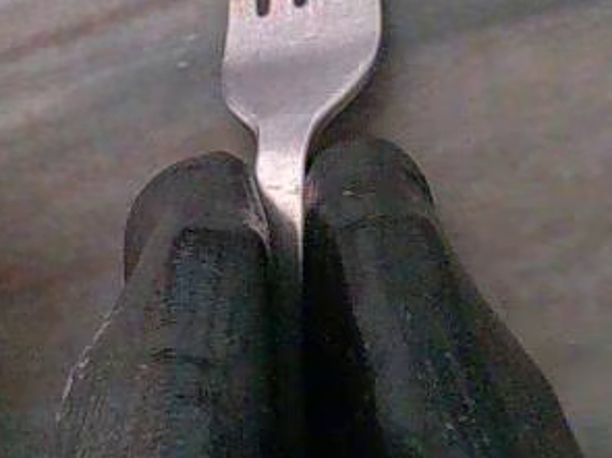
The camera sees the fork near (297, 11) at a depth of 0.12m.
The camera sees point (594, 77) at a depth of 0.11m.
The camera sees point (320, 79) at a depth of 0.11m.
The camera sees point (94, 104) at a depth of 0.13m.
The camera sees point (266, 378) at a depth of 0.07m.
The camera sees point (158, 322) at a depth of 0.07m.
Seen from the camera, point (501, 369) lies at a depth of 0.07m.
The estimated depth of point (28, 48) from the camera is 0.14m.
